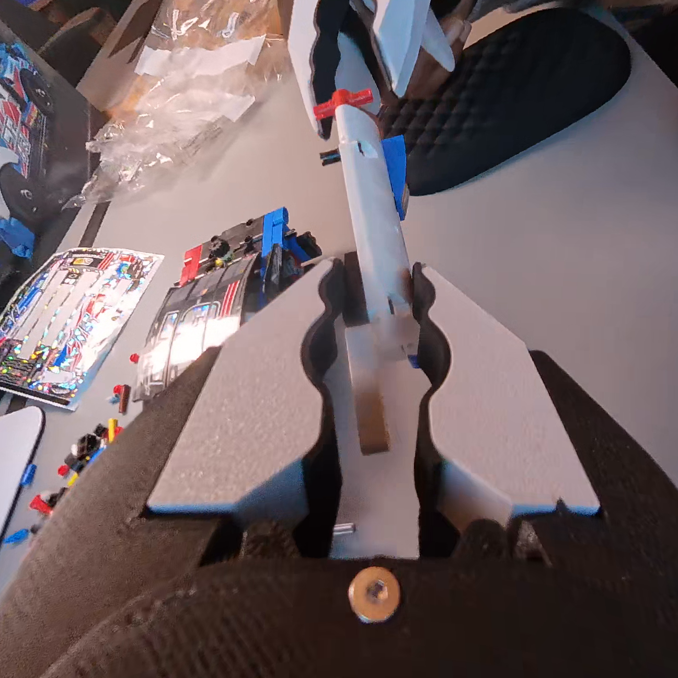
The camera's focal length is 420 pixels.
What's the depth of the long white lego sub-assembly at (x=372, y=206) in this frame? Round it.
Around 14 centimeters.
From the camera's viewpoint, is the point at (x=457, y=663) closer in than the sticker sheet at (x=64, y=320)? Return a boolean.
True
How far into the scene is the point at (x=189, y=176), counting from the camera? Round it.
Around 50 centimeters.
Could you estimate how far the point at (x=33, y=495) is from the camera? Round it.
Around 37 centimeters.
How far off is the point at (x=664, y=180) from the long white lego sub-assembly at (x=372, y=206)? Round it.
Around 19 centimeters.
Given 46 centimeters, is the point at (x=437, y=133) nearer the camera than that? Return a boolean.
True
